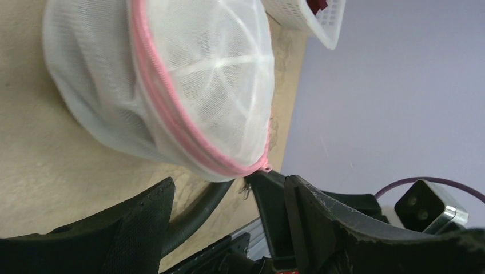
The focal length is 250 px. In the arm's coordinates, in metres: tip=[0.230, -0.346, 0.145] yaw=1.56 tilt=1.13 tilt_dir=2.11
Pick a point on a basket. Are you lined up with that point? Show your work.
Basket: pixel (310, 24)
Going straight down, the gripper lands at: (214, 175)
Gap right in the image ~ 0.243 m
Gap up in the image ~ 0.110 m
Image right, in the arm's axes = (cos(yaw), sin(yaw)) = (cos(1.56), sin(1.56)) = (0.011, 1.000)
Image up, in the arm's axes = (-sin(yaw), cos(yaw)) = (-1.000, 0.011)
Move = gap right * image right + gap up * image up = 0.243 * (0.011, 1.000) + 0.110 * (-1.000, 0.011) = (-0.107, 0.244) m
Target = tip + move = (0.230, -0.346) + (-0.107, 0.244) = (0.123, -0.102) m
Distance to move = sqrt((-0.107)**2 + 0.244**2) = 0.266 m
Lined up (within 0.02 m)? 0.266 >= 0.02, so no
